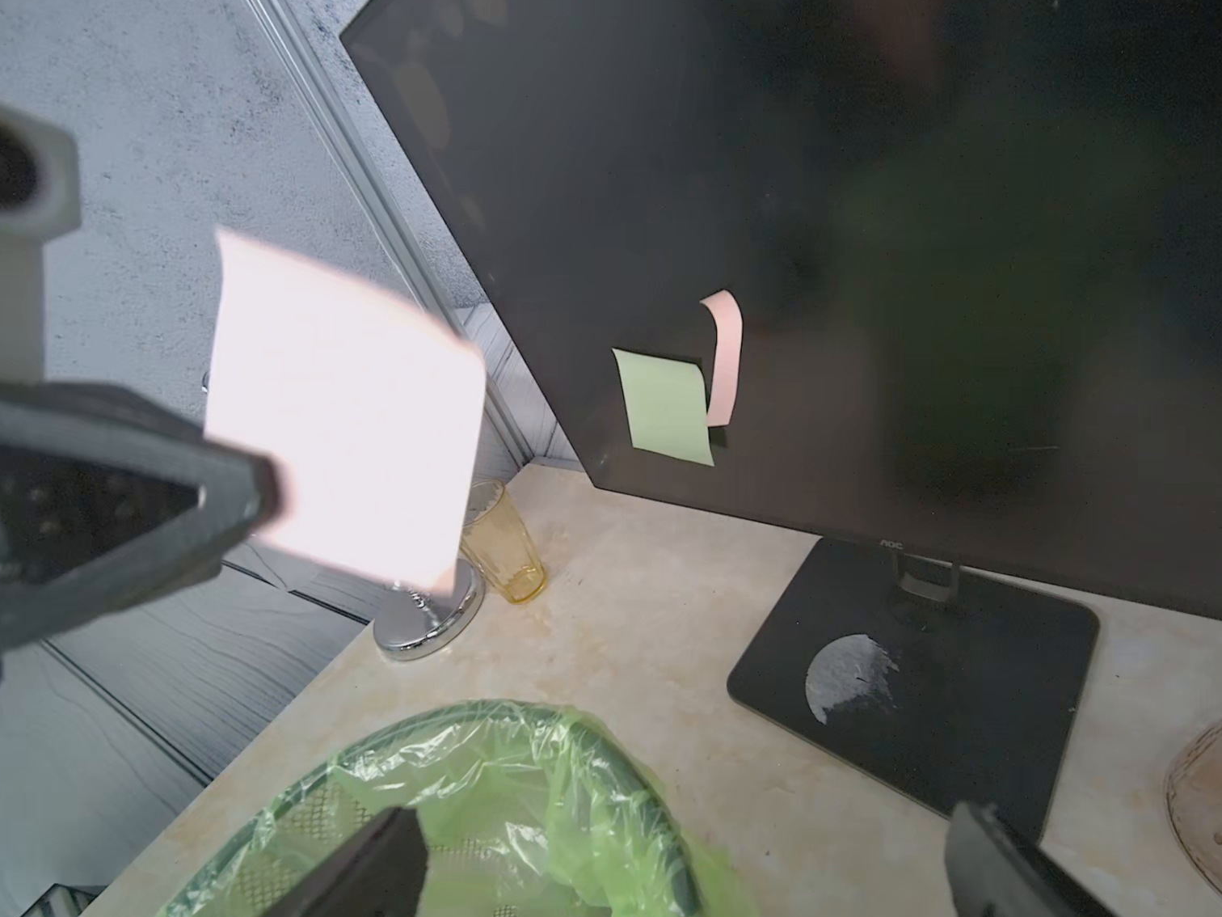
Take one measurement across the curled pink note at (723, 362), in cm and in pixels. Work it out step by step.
Physical span ~ 8.4 cm
Edges: (721, 291), (726, 424)
Apparent span = sqrt((726 - 721)**2 + (424 - 291)**2) = 133 px
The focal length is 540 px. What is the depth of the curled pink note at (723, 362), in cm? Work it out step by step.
Distance from the camera = focal length * physical span / apparent span = 540 * 8.4 / 133 = 34.1 cm
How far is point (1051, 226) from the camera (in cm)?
19.2
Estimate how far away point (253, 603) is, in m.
0.663
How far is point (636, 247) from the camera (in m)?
0.306
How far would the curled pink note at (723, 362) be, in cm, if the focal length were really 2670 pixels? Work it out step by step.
Distance from the camera = focal length * physical span / apparent span = 2670 * 8.4 / 133 = 168.6 cm
